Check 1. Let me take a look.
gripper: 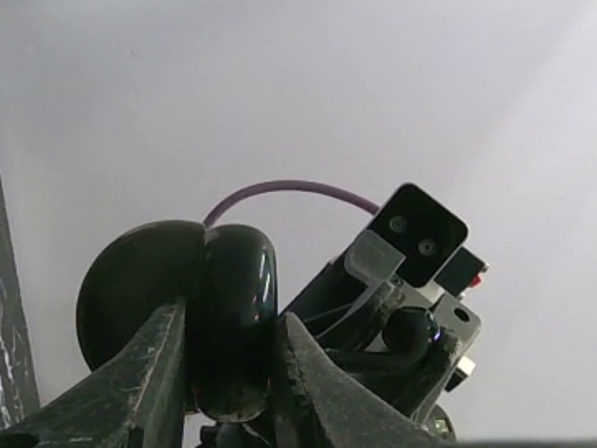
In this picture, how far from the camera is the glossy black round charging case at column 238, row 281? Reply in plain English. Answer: The glossy black round charging case at column 238, row 281 lies at roughly 13.8 centimeters from the camera.
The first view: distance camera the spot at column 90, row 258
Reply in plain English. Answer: From the lens, the spot at column 90, row 258 is about 72.0 centimeters away.
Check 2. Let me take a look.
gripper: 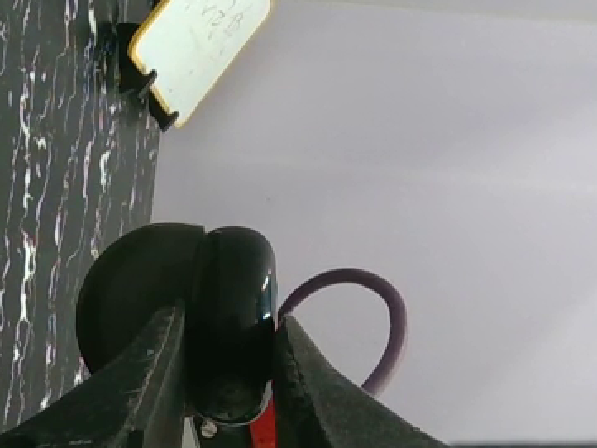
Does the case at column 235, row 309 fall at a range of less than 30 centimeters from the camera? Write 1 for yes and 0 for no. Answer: 1
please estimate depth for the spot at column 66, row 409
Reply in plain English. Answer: The z-distance from the camera to the spot at column 66, row 409 is 8.9 centimeters.
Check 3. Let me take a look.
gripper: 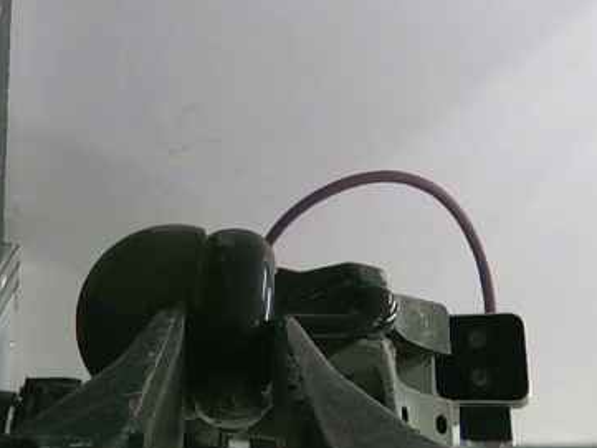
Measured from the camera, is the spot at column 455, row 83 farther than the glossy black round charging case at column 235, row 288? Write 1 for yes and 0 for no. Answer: 1
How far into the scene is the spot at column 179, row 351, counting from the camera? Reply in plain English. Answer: Seen from the camera, the spot at column 179, row 351 lies at a depth of 12.2 centimeters.
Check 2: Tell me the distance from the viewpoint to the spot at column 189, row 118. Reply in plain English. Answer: Looking through the camera, the spot at column 189, row 118 is about 91.3 centimeters away.
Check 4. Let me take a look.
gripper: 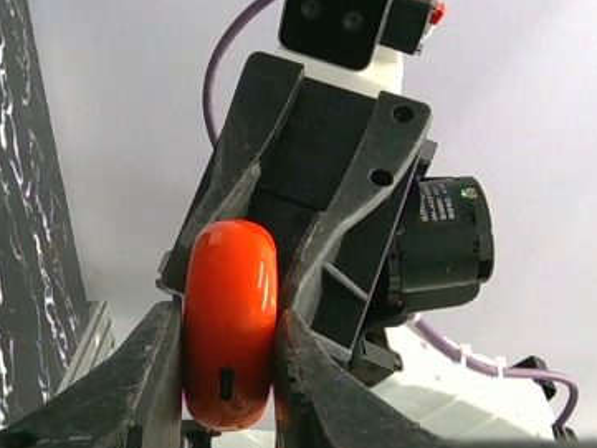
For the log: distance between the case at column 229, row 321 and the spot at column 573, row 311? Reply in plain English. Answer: A string stretched from the case at column 229, row 321 to the spot at column 573, row 311 would measure 78.3 centimeters.
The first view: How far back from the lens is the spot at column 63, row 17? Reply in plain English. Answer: From where the picture was taken, the spot at column 63, row 17 is about 68.6 centimeters away.
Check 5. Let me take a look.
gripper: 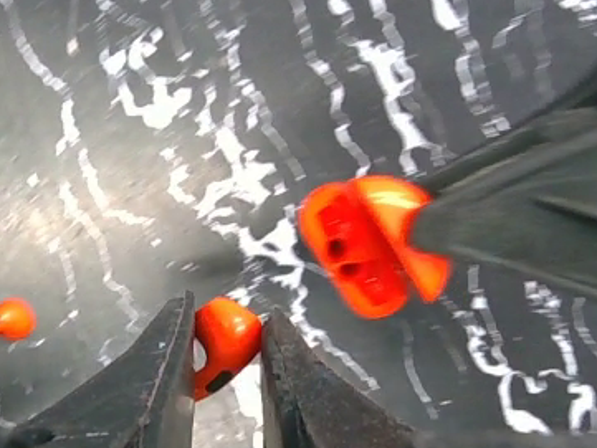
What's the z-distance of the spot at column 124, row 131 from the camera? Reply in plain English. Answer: Along the camera's viewing axis, the spot at column 124, row 131 is 28.6 centimeters out.
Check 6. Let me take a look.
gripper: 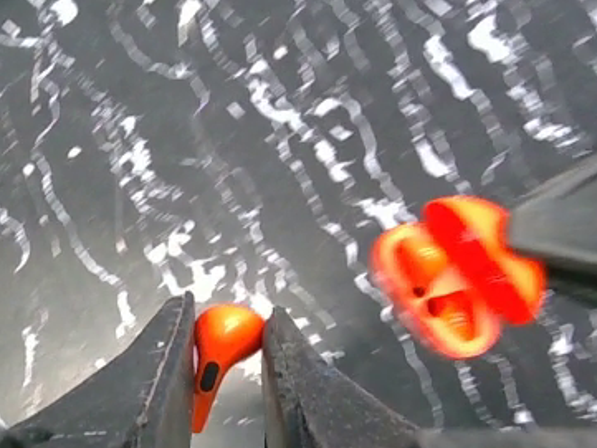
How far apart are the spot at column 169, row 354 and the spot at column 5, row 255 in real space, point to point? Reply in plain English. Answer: The spot at column 169, row 354 and the spot at column 5, row 255 sit about 24.4 centimeters from each other.
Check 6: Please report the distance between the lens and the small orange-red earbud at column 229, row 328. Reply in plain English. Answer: The small orange-red earbud at column 229, row 328 sits 13.9 centimeters from the camera.
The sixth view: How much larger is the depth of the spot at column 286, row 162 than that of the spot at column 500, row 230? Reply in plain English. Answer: Measured from the camera, the spot at column 286, row 162 sits behind the spot at column 500, row 230 by 19.2 centimeters.
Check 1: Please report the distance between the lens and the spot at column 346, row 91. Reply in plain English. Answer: The range from the camera to the spot at column 346, row 91 is 74.3 centimeters.
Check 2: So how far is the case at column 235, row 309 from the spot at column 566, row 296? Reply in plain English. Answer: The actual distance between the case at column 235, row 309 and the spot at column 566, row 296 is close to 83.4 centimeters.
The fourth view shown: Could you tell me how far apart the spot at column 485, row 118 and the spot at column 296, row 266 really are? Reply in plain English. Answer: From the spot at column 485, row 118 to the spot at column 296, row 266 it is 61.1 centimeters.
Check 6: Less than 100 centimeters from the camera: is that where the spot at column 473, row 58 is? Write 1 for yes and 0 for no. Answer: 1
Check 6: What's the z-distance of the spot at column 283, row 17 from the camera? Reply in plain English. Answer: Measured from the camera, the spot at column 283, row 17 is 44.5 centimeters away.
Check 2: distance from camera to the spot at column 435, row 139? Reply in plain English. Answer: From the lens, the spot at column 435, row 139 is about 91.7 centimeters away.
